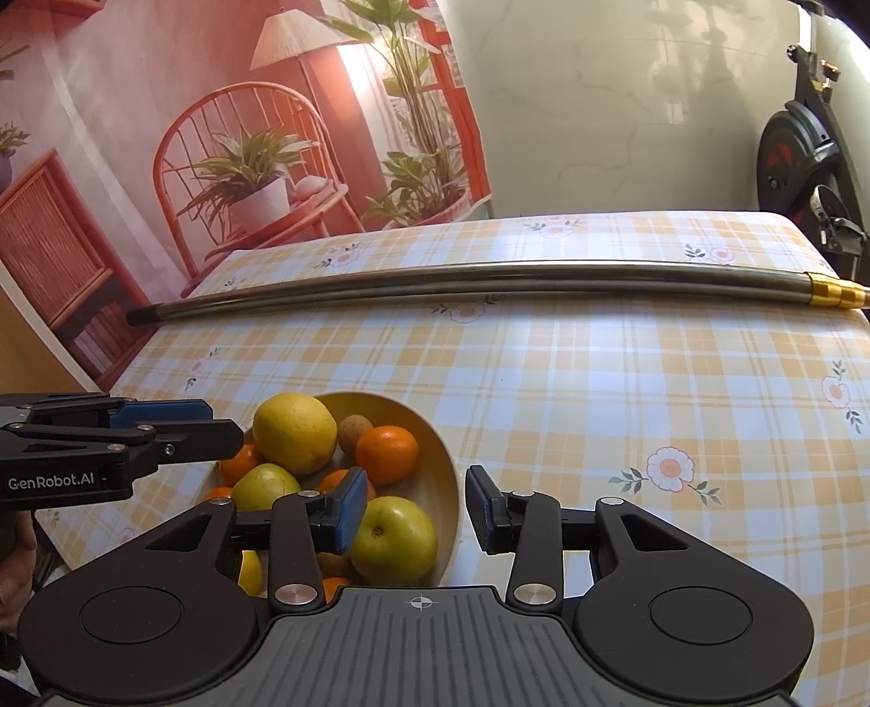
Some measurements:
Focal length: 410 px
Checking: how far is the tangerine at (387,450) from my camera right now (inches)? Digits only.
9.4
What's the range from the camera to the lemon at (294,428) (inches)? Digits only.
9.7
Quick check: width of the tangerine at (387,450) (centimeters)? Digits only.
3.9
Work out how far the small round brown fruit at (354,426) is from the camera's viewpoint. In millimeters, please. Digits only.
263
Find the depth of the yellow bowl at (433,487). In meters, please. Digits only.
0.232
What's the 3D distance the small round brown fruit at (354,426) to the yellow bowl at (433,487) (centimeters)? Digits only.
6.8
